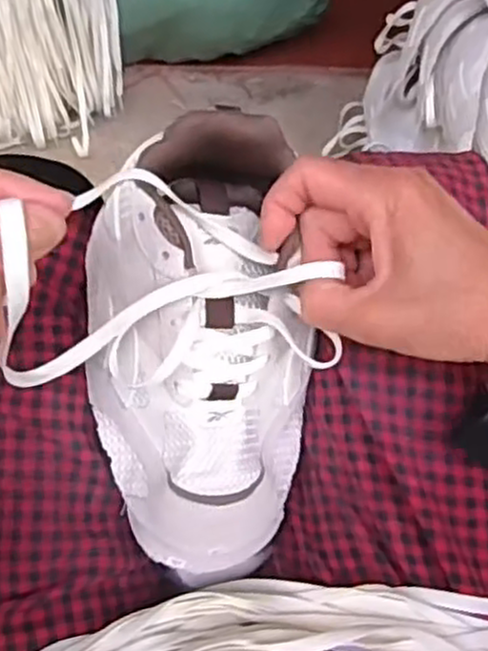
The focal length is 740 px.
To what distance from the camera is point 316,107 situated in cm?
100.5

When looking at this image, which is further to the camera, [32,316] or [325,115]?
[325,115]

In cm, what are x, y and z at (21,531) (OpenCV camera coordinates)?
(-11.5, 10.7, 36.6)

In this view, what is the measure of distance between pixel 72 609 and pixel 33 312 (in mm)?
157

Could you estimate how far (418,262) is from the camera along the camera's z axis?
32.1 cm

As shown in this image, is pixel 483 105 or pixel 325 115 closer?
pixel 483 105

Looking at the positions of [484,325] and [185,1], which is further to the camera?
[185,1]

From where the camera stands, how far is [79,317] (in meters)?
0.395

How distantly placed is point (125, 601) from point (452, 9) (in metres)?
0.638

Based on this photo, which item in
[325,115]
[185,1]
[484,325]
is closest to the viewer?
[484,325]

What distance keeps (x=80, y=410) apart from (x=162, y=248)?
0.101 meters

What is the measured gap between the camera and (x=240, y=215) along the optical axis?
15.14 inches

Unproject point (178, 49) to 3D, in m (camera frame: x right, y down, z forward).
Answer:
(-0.082, -0.336, 0.945)

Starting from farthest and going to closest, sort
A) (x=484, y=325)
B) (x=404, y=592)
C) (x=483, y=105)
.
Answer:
(x=483, y=105)
(x=404, y=592)
(x=484, y=325)

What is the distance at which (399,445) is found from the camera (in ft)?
1.249

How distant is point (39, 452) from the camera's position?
377mm

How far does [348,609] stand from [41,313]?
0.222 metres

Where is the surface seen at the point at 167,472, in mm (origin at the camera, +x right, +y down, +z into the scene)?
(-39, 75, 365)

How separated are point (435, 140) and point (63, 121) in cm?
45.1

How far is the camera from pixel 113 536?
38.8 centimetres

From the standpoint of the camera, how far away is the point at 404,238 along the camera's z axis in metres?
0.324

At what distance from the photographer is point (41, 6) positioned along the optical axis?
0.839 metres

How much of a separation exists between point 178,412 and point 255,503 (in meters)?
0.065
